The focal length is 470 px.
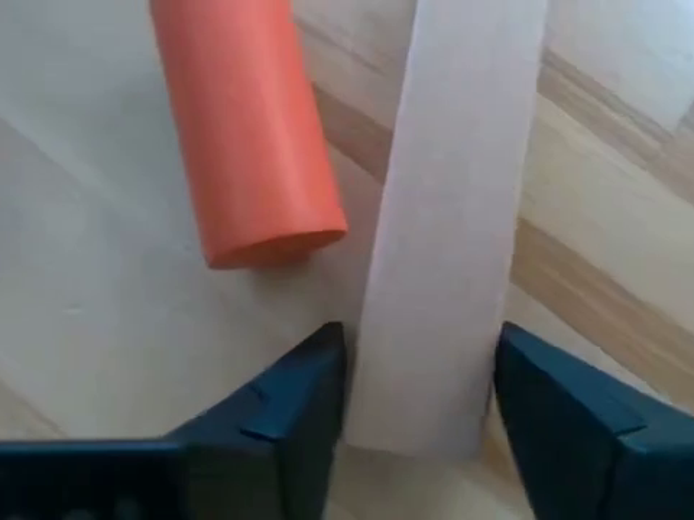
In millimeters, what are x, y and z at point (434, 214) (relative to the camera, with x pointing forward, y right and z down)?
(96, 18, -9)

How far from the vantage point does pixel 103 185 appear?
0.12 metres

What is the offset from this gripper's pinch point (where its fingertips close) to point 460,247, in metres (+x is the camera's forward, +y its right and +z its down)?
(-0.013, 0.005, -0.021)

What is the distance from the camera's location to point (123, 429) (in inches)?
4.44

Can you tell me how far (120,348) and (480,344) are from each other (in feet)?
0.27

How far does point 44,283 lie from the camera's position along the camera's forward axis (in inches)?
4.57

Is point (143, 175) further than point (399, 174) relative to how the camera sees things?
Yes

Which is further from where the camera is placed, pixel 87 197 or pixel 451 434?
pixel 87 197

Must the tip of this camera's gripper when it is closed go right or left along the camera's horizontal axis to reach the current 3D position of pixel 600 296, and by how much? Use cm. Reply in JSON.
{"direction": "right", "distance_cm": 4.6}

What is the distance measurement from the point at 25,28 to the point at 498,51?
0.379 ft

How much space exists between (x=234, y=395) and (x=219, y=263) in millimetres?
34

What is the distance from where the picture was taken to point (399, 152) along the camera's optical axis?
9.7cm

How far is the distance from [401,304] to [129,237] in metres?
0.07

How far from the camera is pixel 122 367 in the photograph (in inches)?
4.49

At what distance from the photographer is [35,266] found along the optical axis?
11.7 centimetres

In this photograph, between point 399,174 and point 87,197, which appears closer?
point 399,174

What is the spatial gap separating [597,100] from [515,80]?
0.123 ft

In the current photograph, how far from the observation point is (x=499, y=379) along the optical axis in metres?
0.10

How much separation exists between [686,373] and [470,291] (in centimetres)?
6.6

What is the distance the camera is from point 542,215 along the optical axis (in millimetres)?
116

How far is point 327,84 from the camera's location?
0.395 feet

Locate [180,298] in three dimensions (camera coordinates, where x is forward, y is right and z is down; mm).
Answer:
(115, -40, 9)

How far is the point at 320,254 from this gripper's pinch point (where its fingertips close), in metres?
0.03

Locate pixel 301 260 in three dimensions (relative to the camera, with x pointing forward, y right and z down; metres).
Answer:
(0.116, -0.011, 0.000)

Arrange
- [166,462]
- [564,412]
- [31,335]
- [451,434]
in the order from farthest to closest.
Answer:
1. [31,335]
2. [451,434]
3. [564,412]
4. [166,462]

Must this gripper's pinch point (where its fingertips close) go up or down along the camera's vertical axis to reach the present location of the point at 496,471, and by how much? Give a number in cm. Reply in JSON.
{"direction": "down", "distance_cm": 3.2}

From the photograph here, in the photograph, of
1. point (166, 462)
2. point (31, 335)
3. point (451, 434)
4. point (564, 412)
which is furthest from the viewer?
point (31, 335)
